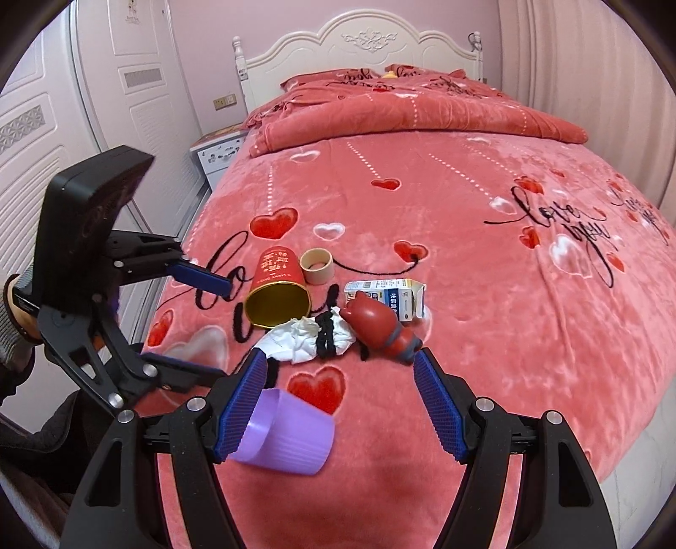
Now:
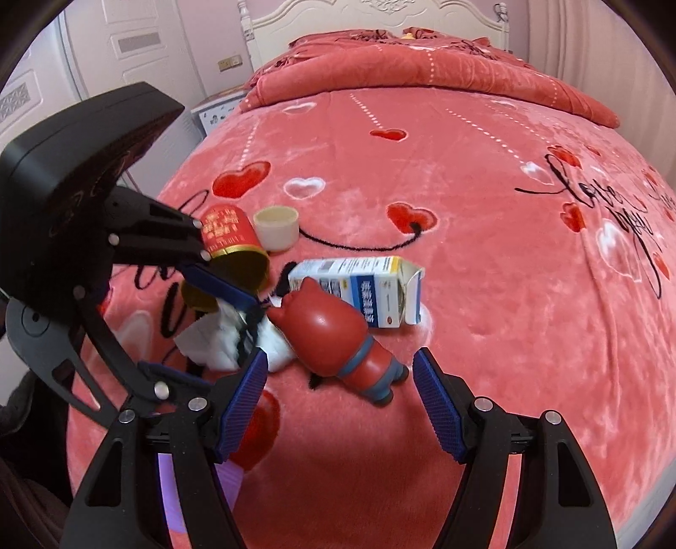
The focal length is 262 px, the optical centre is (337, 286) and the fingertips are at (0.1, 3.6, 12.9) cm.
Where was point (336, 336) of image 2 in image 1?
[381, 322]
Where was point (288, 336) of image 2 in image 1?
[353, 326]
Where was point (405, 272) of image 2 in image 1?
[415, 287]
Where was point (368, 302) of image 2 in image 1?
[394, 305]
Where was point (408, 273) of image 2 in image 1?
[417, 288]
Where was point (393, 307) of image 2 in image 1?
[409, 308]
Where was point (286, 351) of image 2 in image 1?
[349, 339]
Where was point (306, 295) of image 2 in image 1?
[360, 300]
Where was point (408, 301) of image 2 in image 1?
[417, 304]
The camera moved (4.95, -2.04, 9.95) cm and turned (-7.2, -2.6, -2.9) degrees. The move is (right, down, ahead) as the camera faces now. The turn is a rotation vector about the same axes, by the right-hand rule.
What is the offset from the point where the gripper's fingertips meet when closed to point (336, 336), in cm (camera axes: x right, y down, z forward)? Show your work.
Match in image 1: (381, 322)
Lens distortion: small
Without the rotation = (381, 322) rotated by (7.2, 2.6, 2.9) degrees = (392, 291)
Disparity in x = 392 - 336 = 56 px
Pixels from centre = 392 - 337 = 55 px
Depth = (focal length * move right - pixels from centre * move ahead) / disparity = (262 * 4.95 - 55 * 9.95) / 56 = (1296.9 - 547.25) / 56 = 749.65 / 56 = 13.4 cm
Right of the camera = (x - centre x) * depth / focal length = (336 - 337) * 13.4 / 262 = -0.1 cm
Down from the camera = (y - centre y) * depth / focal length = (336 - 286) * 13.4 / 262 = 2.6 cm
From the fingertips = (right, down, depth) - fingertips = (-0.1, 2.6, 13.4) - (0.1, 3.6, 12.9) = (-0.2, -1.0, 0.5) cm
Between the fingers? maybe
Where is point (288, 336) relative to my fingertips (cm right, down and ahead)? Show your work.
Match in image 1: (353, 326)
Lens distortion: small
Without the rotation = (353, 326) rotated by (7.2, 2.6, 2.9) degrees = (364, 294)
Disparity in x = 364 - 288 = 76 px
Pixels from centre = 364 - 337 = 27 px
Depth = (focal length * move right - pixels from centre * move ahead) / disparity = (262 * 4.95 - 27 * 9.95) / 76 = (1296.9 - 268.65) / 76 = 1028.25 / 76 = 13.5 cm
Right of the camera = (x - centre x) * depth / focal length = (288 - 337) * 13.5 / 262 = -2.5 cm
Down from the camera = (y - centre y) * depth / focal length = (336 - 286) * 13.5 / 262 = 2.6 cm
From the fingertips = (right, down, depth) - fingertips = (-2.5, 2.6, 13.5) - (0.1, 3.6, 12.9) = (-2.6, -1.0, 0.6) cm
Between the fingers? maybe
